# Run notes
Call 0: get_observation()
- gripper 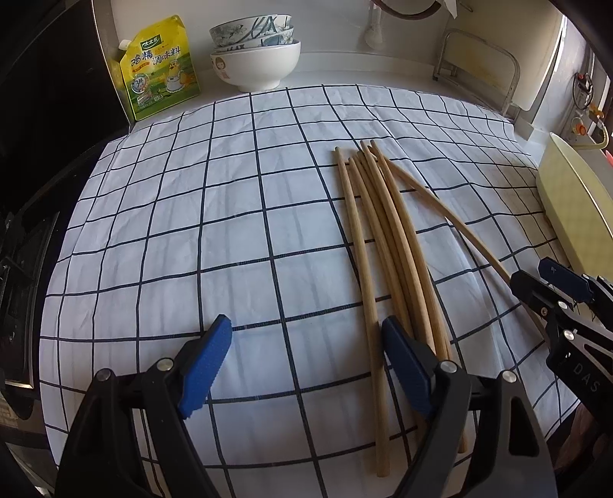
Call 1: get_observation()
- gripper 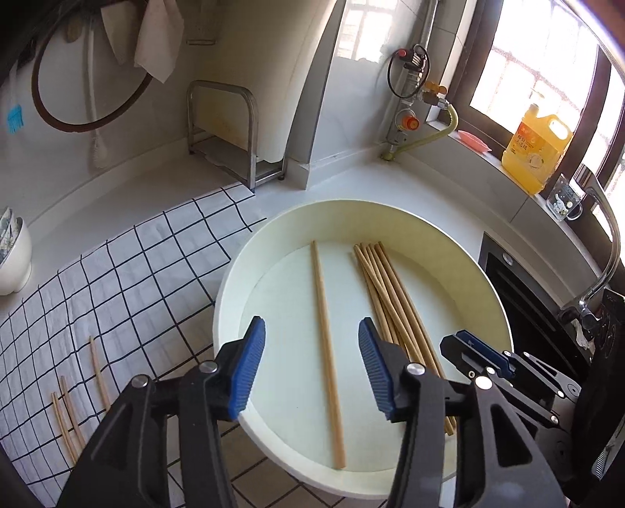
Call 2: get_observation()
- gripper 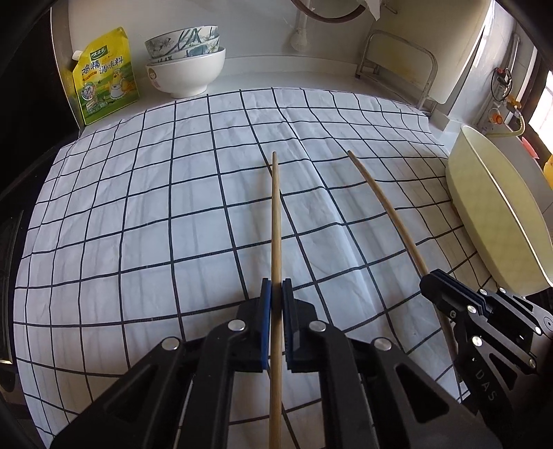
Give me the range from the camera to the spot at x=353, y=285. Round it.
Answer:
~14 cm
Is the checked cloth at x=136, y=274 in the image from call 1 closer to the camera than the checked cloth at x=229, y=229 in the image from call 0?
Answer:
no
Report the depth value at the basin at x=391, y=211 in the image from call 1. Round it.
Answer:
~27 cm
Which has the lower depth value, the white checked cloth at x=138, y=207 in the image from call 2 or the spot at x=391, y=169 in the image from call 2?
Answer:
the white checked cloth at x=138, y=207 in the image from call 2
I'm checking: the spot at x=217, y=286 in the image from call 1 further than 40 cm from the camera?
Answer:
no
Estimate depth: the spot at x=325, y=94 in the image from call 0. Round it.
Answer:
~24 cm
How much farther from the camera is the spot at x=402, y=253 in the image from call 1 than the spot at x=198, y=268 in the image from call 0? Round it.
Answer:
16 cm
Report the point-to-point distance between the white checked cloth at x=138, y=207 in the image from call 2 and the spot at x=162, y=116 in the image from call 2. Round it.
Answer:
~15 cm
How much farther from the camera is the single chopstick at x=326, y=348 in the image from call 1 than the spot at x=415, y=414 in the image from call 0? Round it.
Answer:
11 cm
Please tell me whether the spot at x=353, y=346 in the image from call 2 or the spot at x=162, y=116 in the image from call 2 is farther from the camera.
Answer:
the spot at x=162, y=116 in the image from call 2
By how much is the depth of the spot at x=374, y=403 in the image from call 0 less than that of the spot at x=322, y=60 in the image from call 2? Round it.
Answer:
28 cm
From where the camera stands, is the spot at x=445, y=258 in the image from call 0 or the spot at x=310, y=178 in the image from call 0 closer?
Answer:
the spot at x=445, y=258 in the image from call 0
